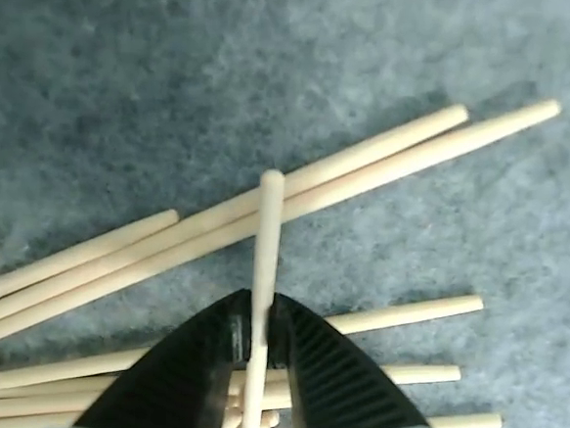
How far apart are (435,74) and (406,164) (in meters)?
0.022

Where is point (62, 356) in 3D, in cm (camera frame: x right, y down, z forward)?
(-7.2, 4.6, 14.3)

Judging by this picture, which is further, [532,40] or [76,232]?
[76,232]

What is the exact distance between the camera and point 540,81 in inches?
4.08

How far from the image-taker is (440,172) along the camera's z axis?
0.372ft

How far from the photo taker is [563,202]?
115 millimetres

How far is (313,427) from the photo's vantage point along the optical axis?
0.080 metres

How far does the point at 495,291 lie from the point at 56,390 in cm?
14.1

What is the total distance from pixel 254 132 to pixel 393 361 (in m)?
0.084

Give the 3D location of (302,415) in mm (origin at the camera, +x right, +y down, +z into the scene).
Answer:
(3, 39, 84)

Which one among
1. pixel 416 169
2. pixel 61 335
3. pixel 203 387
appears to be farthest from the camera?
pixel 61 335

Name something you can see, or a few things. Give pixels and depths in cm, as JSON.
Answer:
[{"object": "single wooden chopstick", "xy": [268, 232], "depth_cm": 11.3}]

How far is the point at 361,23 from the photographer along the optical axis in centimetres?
10.0

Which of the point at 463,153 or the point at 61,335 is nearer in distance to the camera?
the point at 463,153

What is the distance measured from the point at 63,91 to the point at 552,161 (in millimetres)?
123

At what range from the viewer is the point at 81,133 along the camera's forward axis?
0.113 m

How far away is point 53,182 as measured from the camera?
0.119 metres

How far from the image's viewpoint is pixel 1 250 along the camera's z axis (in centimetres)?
12.7
